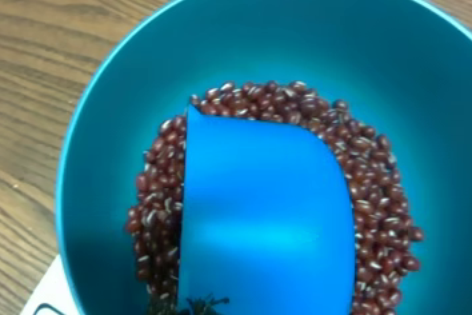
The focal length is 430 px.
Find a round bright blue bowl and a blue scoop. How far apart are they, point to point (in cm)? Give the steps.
Round bright blue bowl: pixel (326, 28), depth ≈ 17.5 cm
Blue scoop: pixel (267, 243), depth ≈ 10.5 cm
Gap in the image plane ≈ 8.3 cm
Depth gap = 17.5 − 10.5 = 7.0 cm
Straight-line distance = √(gap in the image plane² + depth gap²) = √(8.3² + 7.0²) = 10.9 cm
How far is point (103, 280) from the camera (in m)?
0.161
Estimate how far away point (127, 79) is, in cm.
16.9
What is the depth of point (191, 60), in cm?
18.6
